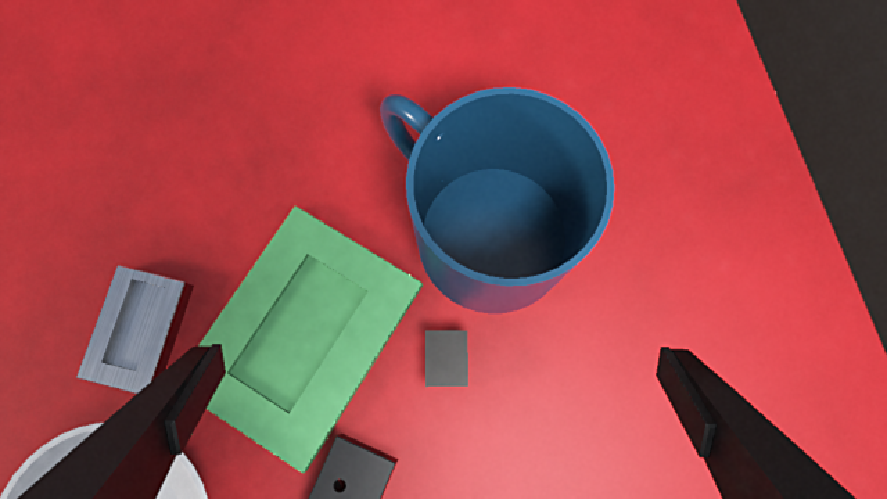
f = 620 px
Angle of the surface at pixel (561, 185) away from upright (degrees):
0°
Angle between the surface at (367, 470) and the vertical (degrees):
90°
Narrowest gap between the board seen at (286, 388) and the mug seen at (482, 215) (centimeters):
0.5 cm
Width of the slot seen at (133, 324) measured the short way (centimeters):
1.9 cm
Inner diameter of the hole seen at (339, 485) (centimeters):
0.7 cm
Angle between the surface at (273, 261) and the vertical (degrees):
90°
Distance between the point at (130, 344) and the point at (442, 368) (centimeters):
16.9 cm
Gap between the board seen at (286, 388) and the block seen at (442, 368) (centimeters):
1.6 cm
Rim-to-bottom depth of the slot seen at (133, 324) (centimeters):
0.5 cm
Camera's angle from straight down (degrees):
12°
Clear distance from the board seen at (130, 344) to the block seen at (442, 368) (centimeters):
13.4 cm
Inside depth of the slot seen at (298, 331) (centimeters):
0.4 cm
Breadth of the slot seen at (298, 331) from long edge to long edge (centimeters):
4.0 cm
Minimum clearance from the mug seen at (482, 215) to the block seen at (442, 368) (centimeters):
1.3 cm
